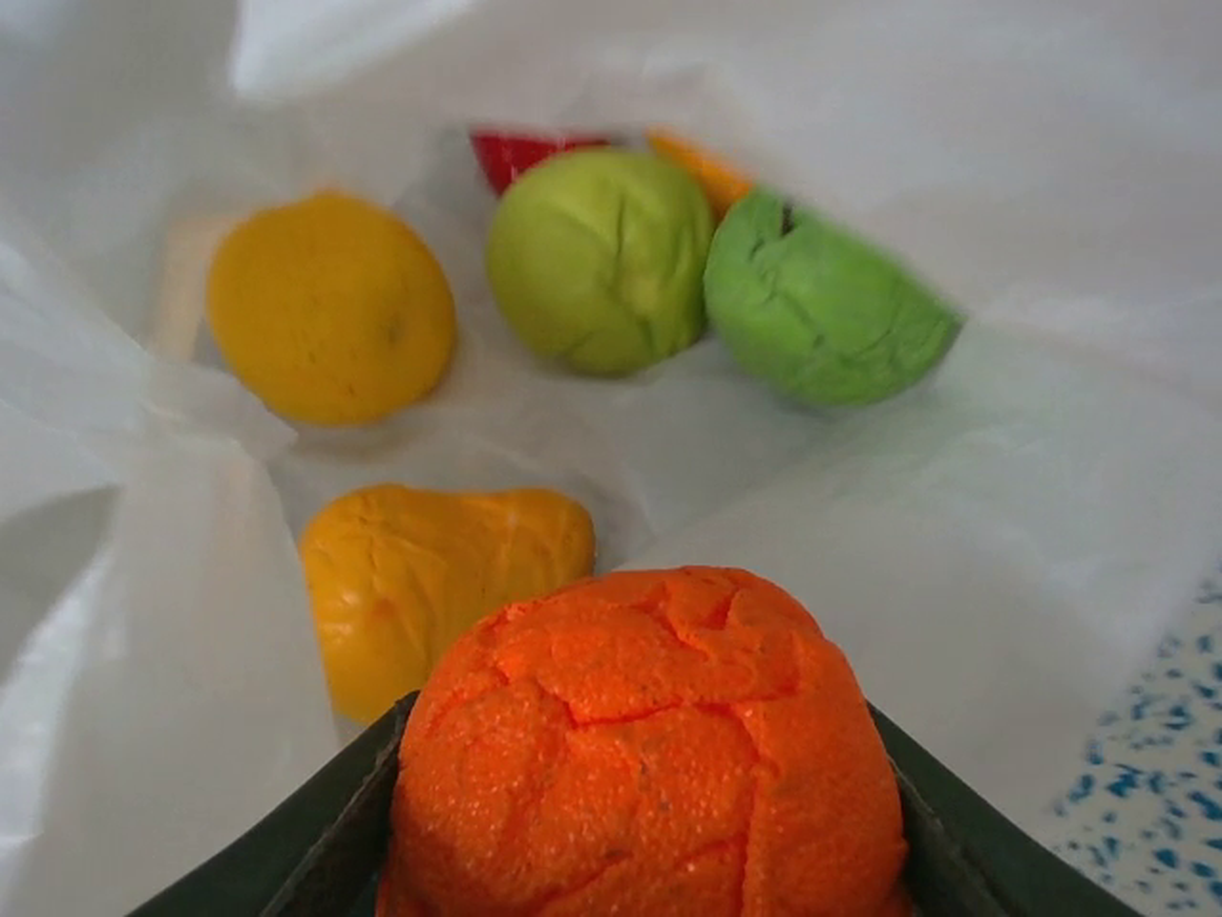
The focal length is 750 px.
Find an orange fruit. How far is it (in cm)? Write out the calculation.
Pixel: (329, 297)
Edge pixels: (279, 207), (385, 417)
Apparent size = sqrt((385 - 279)^2 + (417 - 207)^2) = 235 px
True size ≈ 7.5 cm
Distance from the camera = focal length * true size / apparent size = 750 * 7.5 / 235 = 23.9 cm
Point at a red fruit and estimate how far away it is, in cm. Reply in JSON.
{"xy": [506, 153], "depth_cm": 27.8}
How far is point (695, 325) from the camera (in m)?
0.252
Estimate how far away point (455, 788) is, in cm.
6.6
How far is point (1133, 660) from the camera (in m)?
0.177
